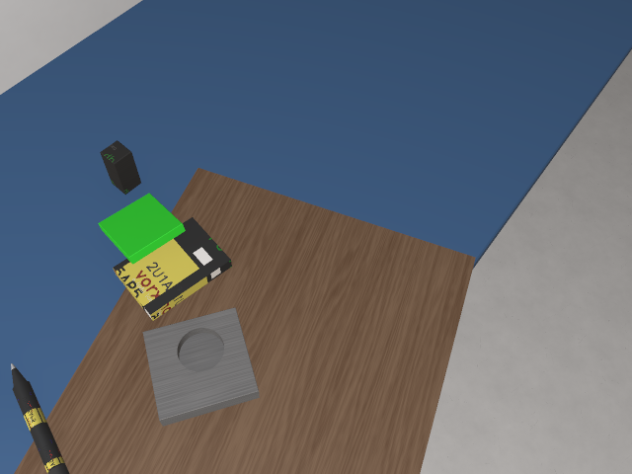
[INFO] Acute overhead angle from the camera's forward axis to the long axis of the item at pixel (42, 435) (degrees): 38 deg
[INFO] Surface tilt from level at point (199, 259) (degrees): 0 deg
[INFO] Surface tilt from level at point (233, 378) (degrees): 0 deg
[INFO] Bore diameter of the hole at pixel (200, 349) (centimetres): 4.4 cm
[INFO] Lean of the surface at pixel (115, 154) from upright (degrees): 89 deg
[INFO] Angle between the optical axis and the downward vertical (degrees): 32 deg
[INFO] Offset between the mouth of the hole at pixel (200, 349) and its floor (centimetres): 1.2 cm
